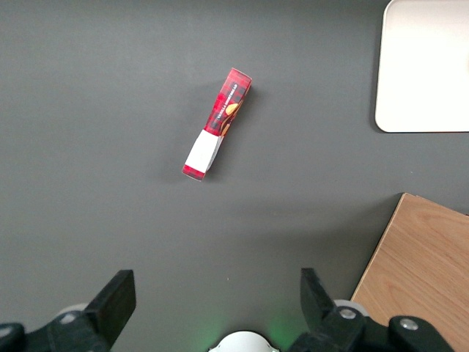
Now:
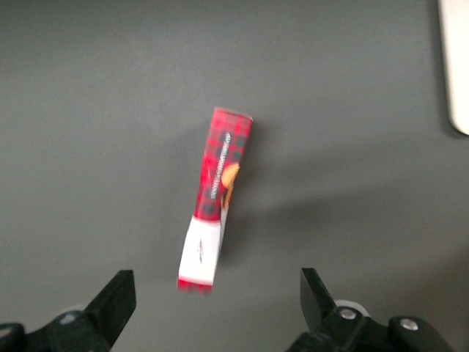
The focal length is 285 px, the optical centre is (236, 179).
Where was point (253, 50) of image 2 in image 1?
[262, 43]
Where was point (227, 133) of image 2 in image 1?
[235, 84]
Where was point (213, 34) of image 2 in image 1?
[240, 26]
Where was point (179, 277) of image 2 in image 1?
[185, 165]
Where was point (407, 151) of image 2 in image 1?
[344, 132]
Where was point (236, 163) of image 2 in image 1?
[236, 103]
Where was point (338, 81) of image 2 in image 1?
[311, 75]
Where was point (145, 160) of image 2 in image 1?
[177, 95]
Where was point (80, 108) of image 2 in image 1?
[144, 50]
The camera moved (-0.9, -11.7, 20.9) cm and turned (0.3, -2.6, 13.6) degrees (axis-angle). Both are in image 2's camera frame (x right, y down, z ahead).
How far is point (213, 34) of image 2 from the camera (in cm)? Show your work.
Match in image 1: (240, 26)
Lens distortion: small
With the camera's turn undone = (240, 26) rotated by (-0.3, 2.6, -13.6) degrees = (217, 30)
Parallax in x = 217 - 213 = 4 px, too small to triangulate
Depth by eye ≈ 36.8 cm
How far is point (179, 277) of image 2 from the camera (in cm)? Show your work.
Match in image 1: (185, 165)
Lens distortion: small
With the camera's turn undone = (185, 165) rotated by (-0.3, 2.6, -13.6) degrees = (196, 177)
Parallax in y = 177 - 277 = -100 px
Pixels from centre = 177 - 179 = -2 px
Depth = (focal length × move down - pixels from centre × move ahead) / parallax = (285 × (-11.7) - (-2) × 20.9) / (-100) = (-3334.5 - (-41.8)) / (-100) = -3292.7 / (-100) = 32.9 cm
